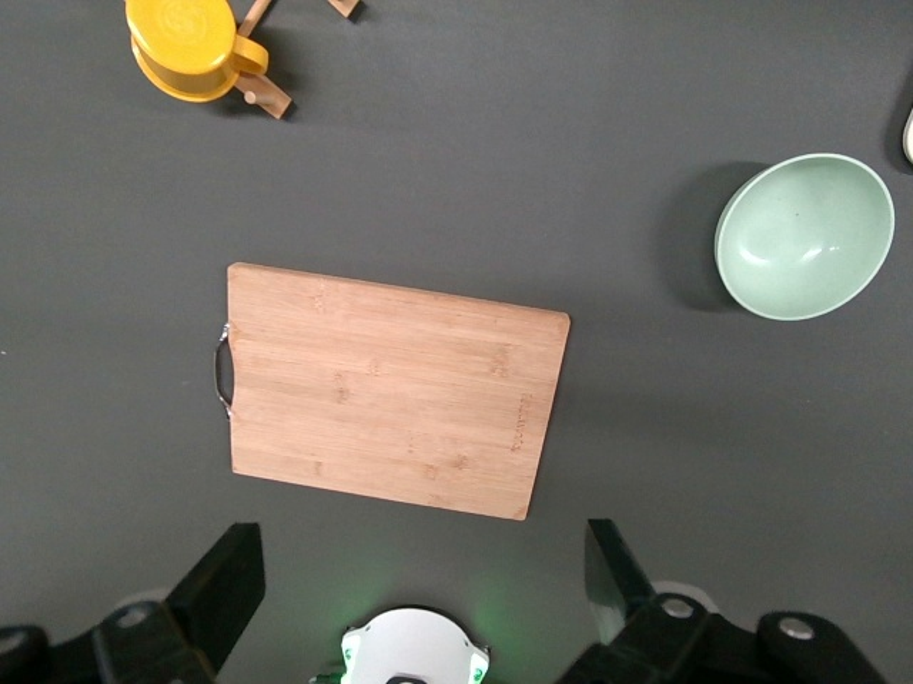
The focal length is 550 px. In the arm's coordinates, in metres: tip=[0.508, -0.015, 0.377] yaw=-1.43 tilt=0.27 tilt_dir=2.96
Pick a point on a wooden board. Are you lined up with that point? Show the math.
Wooden board: at (385, 392)
Going straight down, the gripper lands at: (483, 278)
Error right in the image ≈ -0.099 m
Error up in the image ≈ -0.114 m
Image right, in the arm's axes = (cos(yaw), sin(yaw)) = (cos(-1.43), sin(-1.43)) = (0.140, -0.990)
Image up, in the arm's axes = (-sin(yaw), cos(yaw)) = (0.990, 0.140)
Move = error right · image right + error up · image up = -0.099 · (0.140, -0.990) + (-0.114) · (0.990, 0.140) = (-0.127, 0.082) m
New position = tip + move = (0.508, -0.015) + (-0.127, 0.082) = (0.381, 0.067) m
Length of the move = √((-0.127)² + 0.082²) = 0.151 m
Lined up (within 0.02 m)? 0.151 ≥ 0.02, so no
